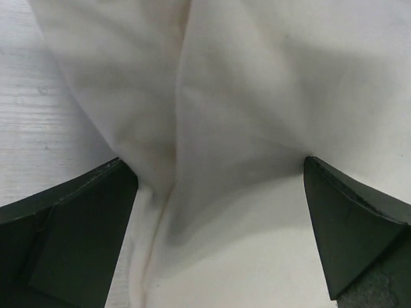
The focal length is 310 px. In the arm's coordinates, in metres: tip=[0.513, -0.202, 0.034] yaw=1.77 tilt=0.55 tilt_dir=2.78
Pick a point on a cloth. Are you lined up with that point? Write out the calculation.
Cloth: pixel (279, 77)
Going straight down, the gripper lands at: (220, 164)
Error right in the picture ≈ 0.026 m
Error up in the picture ≈ 0.043 m
Picture right, in the arm's axes = (cos(yaw), sin(yaw)) = (cos(1.77), sin(1.77)) = (-0.198, 0.980)
Picture up, in the arm's axes = (-sin(yaw), cos(yaw)) = (-0.980, -0.198)
Move = error right × picture right + error up × picture up = 0.026 × (-0.198, 0.980) + 0.043 × (-0.980, -0.198) = (-0.047, 0.017) m
Target = tip + move = (0.513, -0.202) + (-0.047, 0.017) = (0.466, -0.185) m
Distance to move = √((-0.047)² + 0.017²) = 0.050 m
Lined up (within 0.02 m)? 0.050 ≥ 0.02, so no
